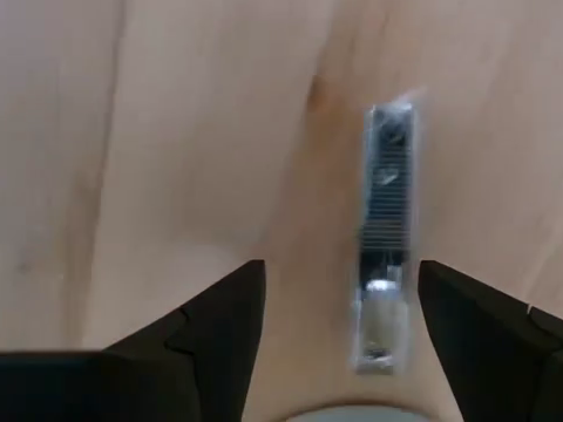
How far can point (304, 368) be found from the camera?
0.456ft

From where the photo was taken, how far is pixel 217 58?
0.099m

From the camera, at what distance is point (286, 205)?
11.5 centimetres

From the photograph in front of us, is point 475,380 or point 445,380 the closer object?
point 475,380

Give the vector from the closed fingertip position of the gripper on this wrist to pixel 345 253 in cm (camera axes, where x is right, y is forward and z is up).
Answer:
(0.2, 1.3, 0.6)

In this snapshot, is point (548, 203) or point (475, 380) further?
point (548, 203)

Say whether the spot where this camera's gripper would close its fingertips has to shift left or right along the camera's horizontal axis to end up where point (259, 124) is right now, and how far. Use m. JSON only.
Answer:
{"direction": "left", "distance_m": 0.024}

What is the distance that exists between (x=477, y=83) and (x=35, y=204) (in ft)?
0.424

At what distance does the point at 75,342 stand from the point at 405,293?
0.112m

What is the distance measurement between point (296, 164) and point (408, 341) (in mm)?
80

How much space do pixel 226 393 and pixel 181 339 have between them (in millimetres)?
18

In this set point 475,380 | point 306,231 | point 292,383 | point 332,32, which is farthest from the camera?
point 292,383

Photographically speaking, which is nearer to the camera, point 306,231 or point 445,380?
point 306,231

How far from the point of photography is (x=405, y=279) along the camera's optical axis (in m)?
0.127

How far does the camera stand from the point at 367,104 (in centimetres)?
10.5

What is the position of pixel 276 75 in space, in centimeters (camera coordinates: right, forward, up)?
(-0.1, 10.1, 3.6)

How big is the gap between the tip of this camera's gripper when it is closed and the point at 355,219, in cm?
2.0

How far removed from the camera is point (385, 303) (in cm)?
12.9

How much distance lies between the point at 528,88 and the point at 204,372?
113 mm

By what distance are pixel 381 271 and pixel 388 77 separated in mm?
61

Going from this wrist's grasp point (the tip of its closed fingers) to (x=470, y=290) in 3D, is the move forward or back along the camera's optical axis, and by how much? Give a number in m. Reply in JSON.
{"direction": "back", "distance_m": 0.029}

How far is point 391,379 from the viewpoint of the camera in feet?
0.471

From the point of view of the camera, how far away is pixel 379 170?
0.112 metres

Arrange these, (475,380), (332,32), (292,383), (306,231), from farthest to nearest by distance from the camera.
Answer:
(292,383) > (306,231) > (332,32) > (475,380)

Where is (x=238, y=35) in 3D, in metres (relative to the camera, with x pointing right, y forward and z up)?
(-0.011, 0.097, 0.044)

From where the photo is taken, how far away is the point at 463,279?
86 millimetres

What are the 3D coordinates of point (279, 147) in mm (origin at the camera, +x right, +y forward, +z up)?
(0, 108, 18)
